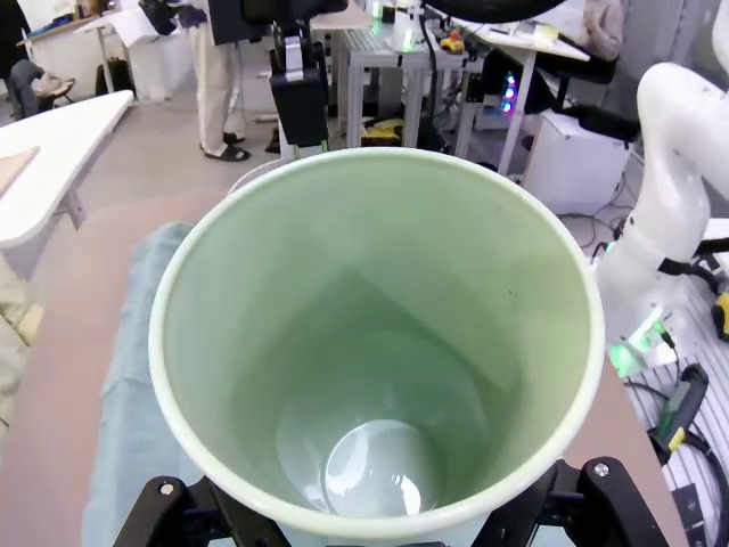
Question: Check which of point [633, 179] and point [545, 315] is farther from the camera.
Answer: point [633, 179]

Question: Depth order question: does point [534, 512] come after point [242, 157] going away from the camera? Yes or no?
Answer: no

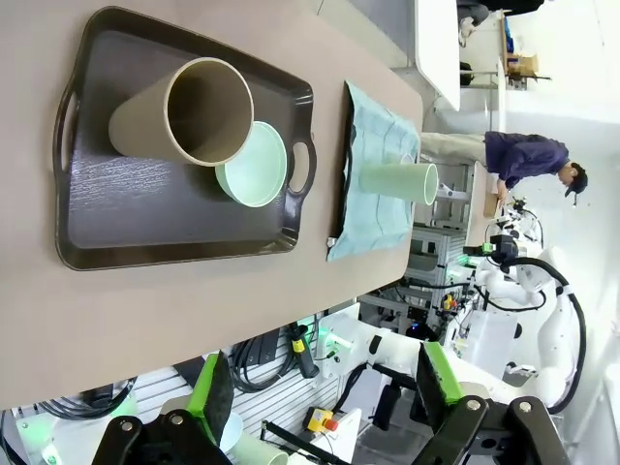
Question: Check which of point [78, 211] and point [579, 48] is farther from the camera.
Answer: point [579, 48]

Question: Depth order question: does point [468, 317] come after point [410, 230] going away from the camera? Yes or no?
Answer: yes

